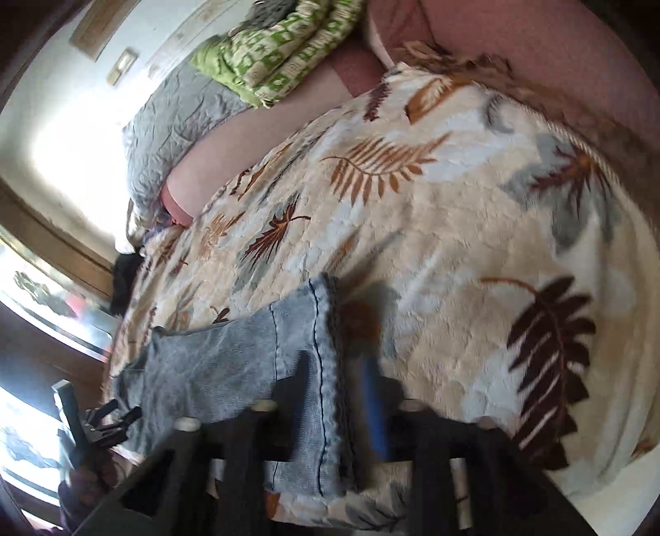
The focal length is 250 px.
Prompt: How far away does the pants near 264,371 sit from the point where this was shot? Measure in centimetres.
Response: Roughly 21.2 cm.

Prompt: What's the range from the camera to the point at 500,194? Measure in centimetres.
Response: Its depth is about 16.6 cm.

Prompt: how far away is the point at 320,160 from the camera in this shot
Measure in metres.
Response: Estimated at 0.350 m.

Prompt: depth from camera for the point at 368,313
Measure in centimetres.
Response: 19.1 cm from the camera.

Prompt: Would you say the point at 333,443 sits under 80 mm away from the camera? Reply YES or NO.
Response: NO.

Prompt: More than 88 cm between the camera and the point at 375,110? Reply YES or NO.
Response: NO.

